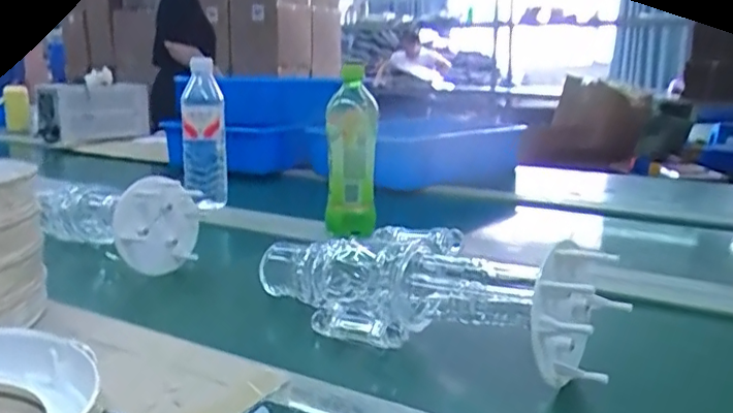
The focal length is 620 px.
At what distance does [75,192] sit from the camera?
0.777 m

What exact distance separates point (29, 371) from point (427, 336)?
318mm

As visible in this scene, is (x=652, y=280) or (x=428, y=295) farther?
(x=652, y=280)

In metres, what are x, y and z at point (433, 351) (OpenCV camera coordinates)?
(0.061, 0.133, 0.569)

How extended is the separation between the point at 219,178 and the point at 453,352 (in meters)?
0.570

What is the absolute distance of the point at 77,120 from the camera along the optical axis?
1.813 meters

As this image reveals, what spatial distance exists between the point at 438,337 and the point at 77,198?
498 millimetres

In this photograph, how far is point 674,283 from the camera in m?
0.643

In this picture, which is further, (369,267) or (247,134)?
(247,134)

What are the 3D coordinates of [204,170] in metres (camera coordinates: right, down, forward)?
(-0.259, -0.057, 0.998)

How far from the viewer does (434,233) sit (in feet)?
1.812

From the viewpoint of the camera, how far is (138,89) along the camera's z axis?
2096mm

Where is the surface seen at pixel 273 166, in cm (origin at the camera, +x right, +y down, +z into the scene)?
(-21.6, -9.2, 143.9)

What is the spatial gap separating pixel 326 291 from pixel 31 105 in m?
1.912

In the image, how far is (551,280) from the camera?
1.379 feet

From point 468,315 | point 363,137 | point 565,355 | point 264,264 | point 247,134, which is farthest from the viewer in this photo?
point 247,134

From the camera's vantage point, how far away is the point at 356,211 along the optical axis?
32.41 inches

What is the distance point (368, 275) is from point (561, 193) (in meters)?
1.025

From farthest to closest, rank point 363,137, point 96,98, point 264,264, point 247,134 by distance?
1. point 96,98
2. point 247,134
3. point 363,137
4. point 264,264

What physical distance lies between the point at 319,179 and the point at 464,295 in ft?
2.803

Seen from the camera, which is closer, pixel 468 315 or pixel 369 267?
pixel 468 315

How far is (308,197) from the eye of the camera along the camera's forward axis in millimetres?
1333

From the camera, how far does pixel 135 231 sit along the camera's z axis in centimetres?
66.2
